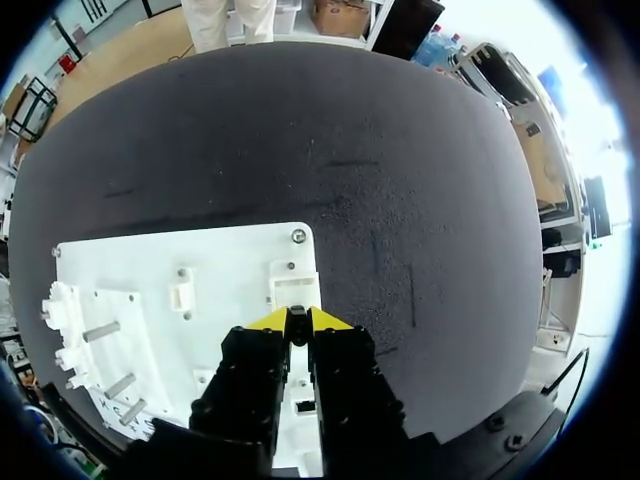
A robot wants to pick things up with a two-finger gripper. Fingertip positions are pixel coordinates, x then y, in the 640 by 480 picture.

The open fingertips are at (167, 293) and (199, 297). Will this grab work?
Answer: Yes

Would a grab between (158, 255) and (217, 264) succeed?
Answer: No

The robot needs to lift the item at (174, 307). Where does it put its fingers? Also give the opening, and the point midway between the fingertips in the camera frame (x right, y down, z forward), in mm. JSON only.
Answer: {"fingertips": [[164, 295], [204, 296]], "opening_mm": 34, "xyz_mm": [-87, 44, 125]}

